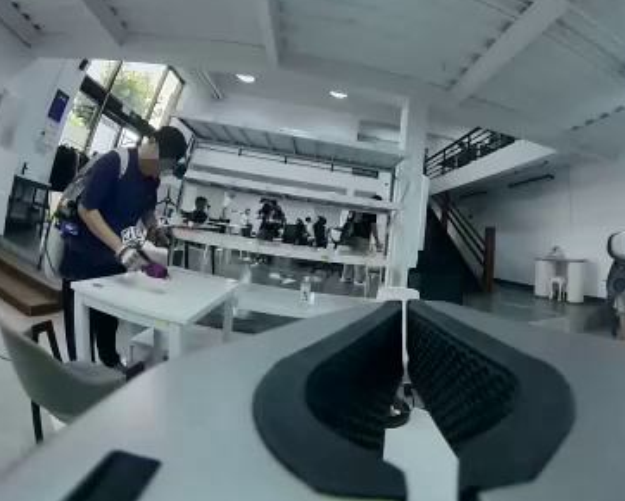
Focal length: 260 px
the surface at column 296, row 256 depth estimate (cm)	185
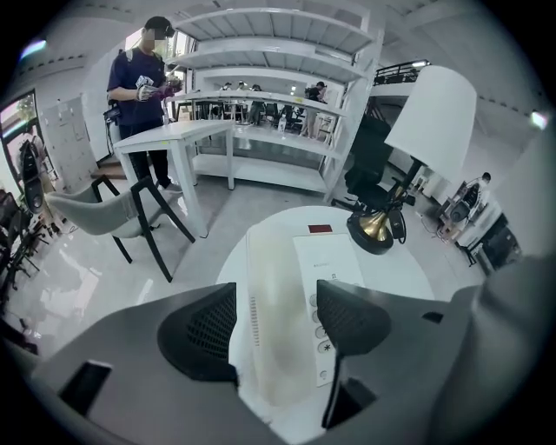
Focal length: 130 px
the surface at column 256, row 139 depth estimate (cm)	117
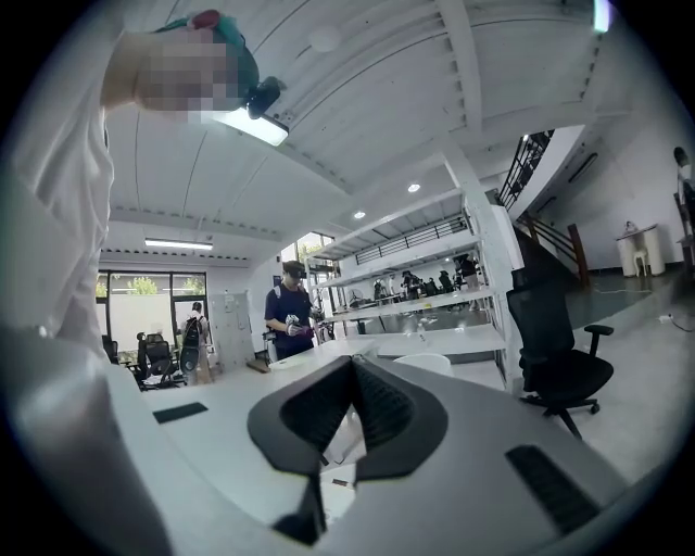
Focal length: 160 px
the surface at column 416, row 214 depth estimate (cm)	146
